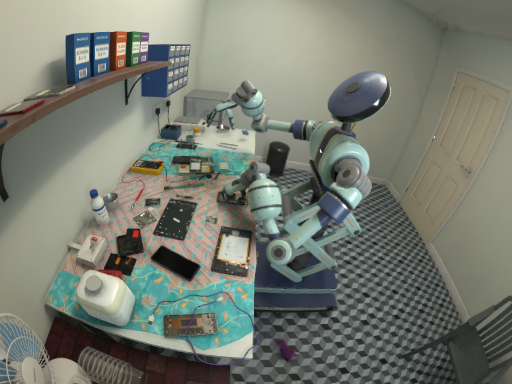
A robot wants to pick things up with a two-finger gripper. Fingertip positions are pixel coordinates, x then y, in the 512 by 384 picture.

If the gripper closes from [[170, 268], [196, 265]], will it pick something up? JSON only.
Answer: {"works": false, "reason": "too_narrow"}

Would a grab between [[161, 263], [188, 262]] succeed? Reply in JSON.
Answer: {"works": false, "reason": "too_narrow"}

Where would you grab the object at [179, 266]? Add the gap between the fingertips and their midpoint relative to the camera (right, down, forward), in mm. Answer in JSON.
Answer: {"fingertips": [[167, 272], [182, 253]], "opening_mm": 90, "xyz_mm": [-270, 236, 671]}

